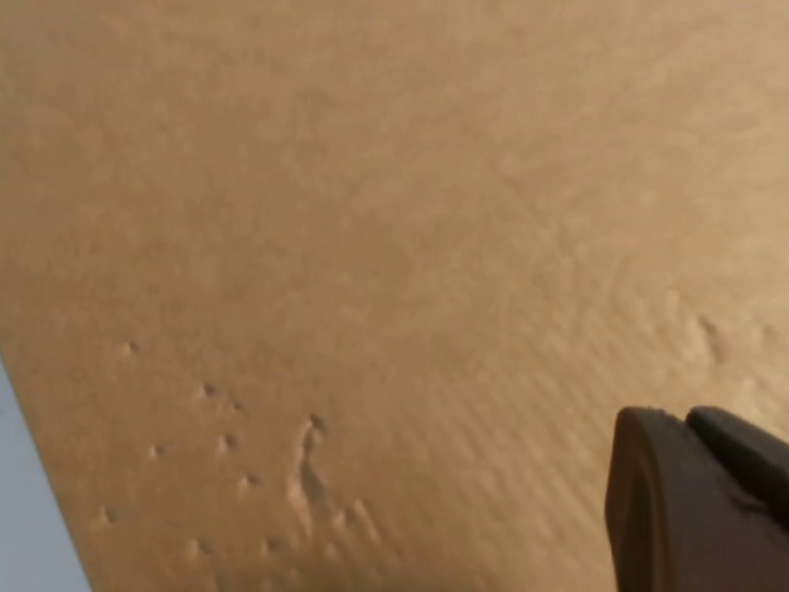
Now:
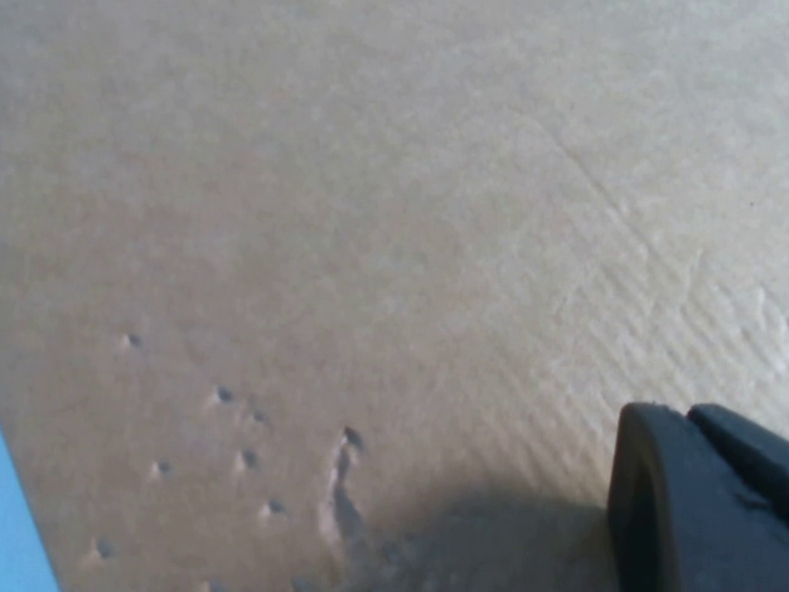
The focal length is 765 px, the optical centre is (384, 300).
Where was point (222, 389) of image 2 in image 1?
[207, 385]
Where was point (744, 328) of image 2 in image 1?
[657, 324]
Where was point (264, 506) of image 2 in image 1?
[242, 479]
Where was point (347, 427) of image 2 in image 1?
[312, 414]
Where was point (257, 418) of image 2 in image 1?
[236, 408]
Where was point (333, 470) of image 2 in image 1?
[300, 449]
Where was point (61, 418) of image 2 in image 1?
[74, 412]
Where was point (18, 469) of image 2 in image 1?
[40, 453]
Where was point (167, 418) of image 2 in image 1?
[161, 410]
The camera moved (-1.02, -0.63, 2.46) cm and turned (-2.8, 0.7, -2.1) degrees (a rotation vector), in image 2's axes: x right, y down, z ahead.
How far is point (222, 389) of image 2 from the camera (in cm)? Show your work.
In image 1: (207, 385)
Lens distortion: small
With the camera's turn undone = (207, 385) rotated by (2.8, -0.7, 2.1) degrees = (196, 341)
Disparity in y = 341 - 389 = -48 px
Pixels from centre = 341 - 300 = 41 px
Depth = (focal length × move down - pixels from centre × move ahead) / disparity = (765 × (-0.63) - 41 × 2.46) / (-48) = (-481.95 - 100.86) / (-48) = -582.81 / (-48) = 12.1 cm
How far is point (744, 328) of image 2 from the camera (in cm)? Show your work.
In image 1: (657, 324)
Lens distortion: small
With the camera's turn undone = (657, 324) rotated by (2.8, -0.7, 2.1) degrees = (646, 296)
Disparity in x = 646 - 744 = -98 px
Pixels from centre = 646 - 384 = 262 px
Depth = (focal length × move right - pixels from centre × move ahead) / disparity = (765 × (-1.02) - 262 × 2.46) / (-98) = (-780.3 - 644.52) / (-98) = -1424.82 / (-98) = 14.5 cm
